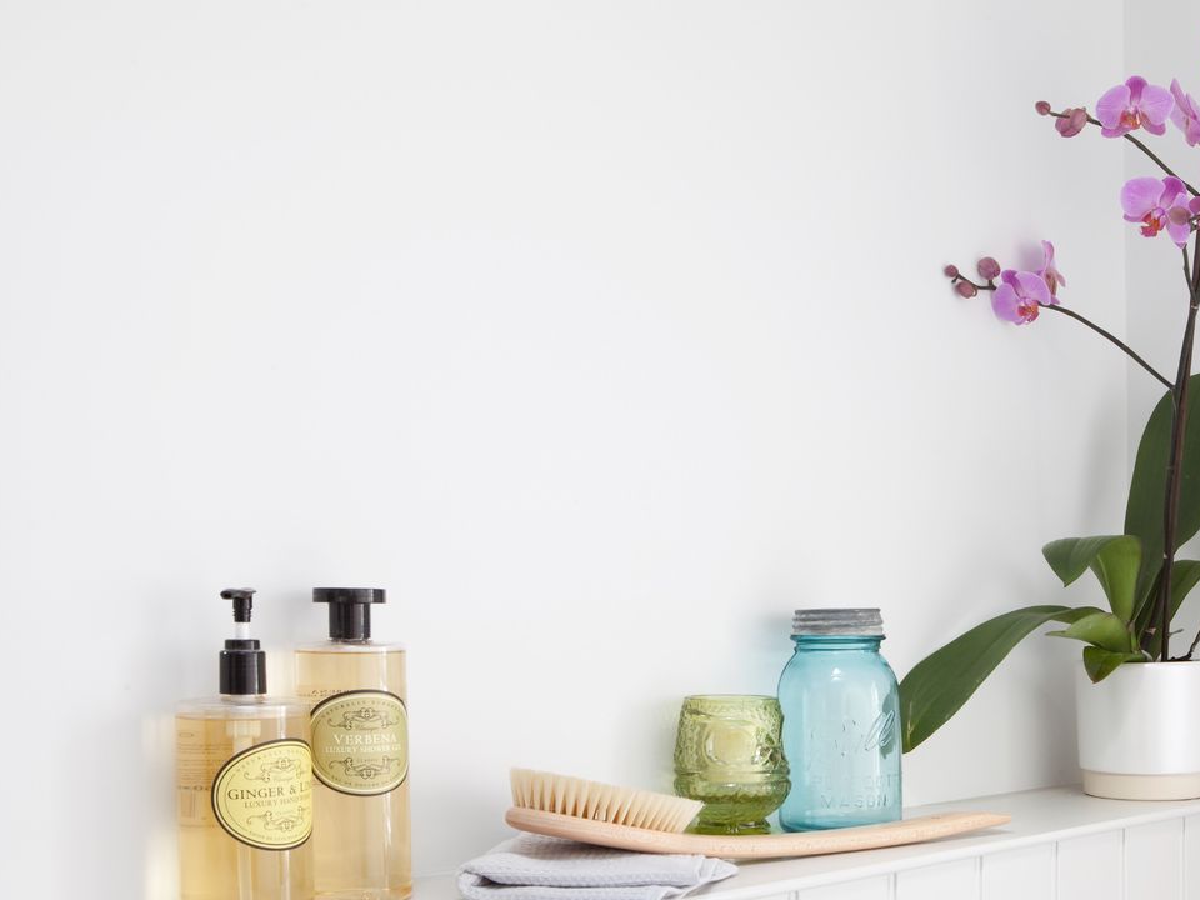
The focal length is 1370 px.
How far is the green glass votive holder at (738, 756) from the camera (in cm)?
99.4
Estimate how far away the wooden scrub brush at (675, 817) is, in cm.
87.6
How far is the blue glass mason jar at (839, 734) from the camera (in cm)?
107.2
